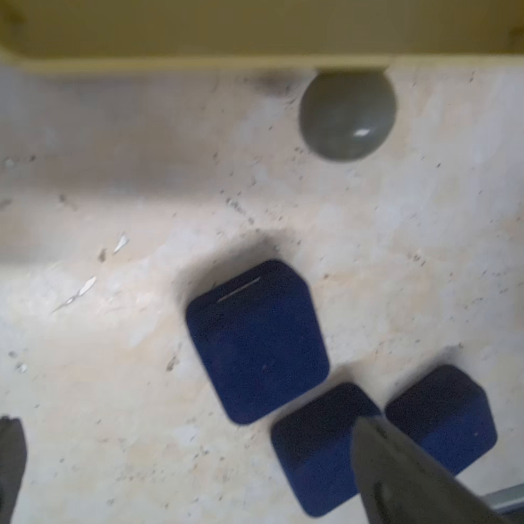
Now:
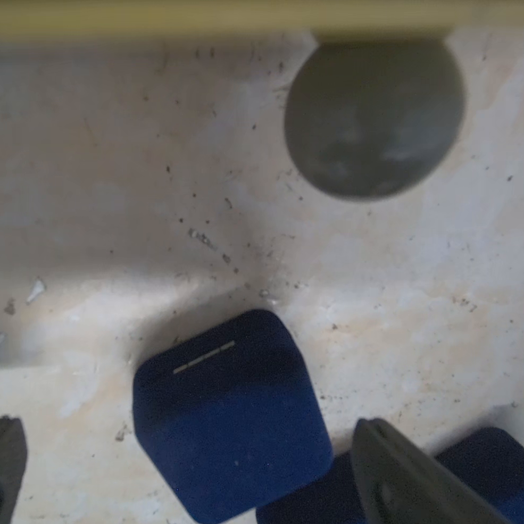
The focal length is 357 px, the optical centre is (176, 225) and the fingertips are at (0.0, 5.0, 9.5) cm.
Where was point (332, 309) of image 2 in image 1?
[324, 261]
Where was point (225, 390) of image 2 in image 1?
[256, 308]
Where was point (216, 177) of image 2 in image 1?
[246, 162]
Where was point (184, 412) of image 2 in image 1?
[228, 325]
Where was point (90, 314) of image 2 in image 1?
[156, 263]
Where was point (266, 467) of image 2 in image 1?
[285, 372]
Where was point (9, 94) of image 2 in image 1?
[118, 103]
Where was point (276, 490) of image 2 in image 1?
[292, 394]
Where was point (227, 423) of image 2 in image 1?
[258, 333]
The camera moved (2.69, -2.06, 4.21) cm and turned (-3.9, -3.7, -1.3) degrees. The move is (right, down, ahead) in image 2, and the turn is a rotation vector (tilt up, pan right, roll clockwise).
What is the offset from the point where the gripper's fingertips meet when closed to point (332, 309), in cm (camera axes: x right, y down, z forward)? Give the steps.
In image 1: (324, 261)
Lens distortion: small
Corrected for the turn = (324, 261) rotated by (3.9, 3.7, 1.3) degrees = (350, 241)
Parallax in y = 241 - 309 = -68 px
Pixels from centre = 241 - 225 = 16 px
Depth = (focal length · move down - pixels from centre · move ahead) / parallax = (357 · (-2.06) - 16 · 4.21) / (-68) = (-735.42 - 67.36) / (-68) = -802.78 / (-68) = 11.8 cm
Right of the camera ≈ 5.1 cm
Down from the camera ≈ 2.6 cm
From the fingertips = (right, down, depth) - fingertips = (5.1, 2.6, 11.8) - (0.0, 5.0, 9.5) = (5.1, -2.4, 2.3) cm
Would the fingertips close on that exact spot? no
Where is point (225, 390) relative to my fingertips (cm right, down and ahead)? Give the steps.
In image 1: (256, 308)
Lens distortion: small
Corrected for the turn = (256, 308) rotated by (3.9, 3.7, 1.3) degrees = (278, 286)
Parallax in y = 286 - 390 = -104 px
Pixels from centre = 286 - 225 = 61 px
Depth = (focal length · move down - pixels from centre · move ahead) / parallax = (357 · (-2.06) - 61 · 4.21) / (-104) = (-735.42 - 256.81) / (-104) = -992.23 / (-104) = 9.5 cm
Right of the camera ≈ 1.3 cm
Down from the camera ≈ 4.1 cm
From the fingertips = (right, down, depth) - fingertips = (1.3, 4.1, 9.5) - (0.0, 5.0, 9.5) = (1.3, -0.9, 0.0) cm
Would the fingertips close on that exact spot? yes
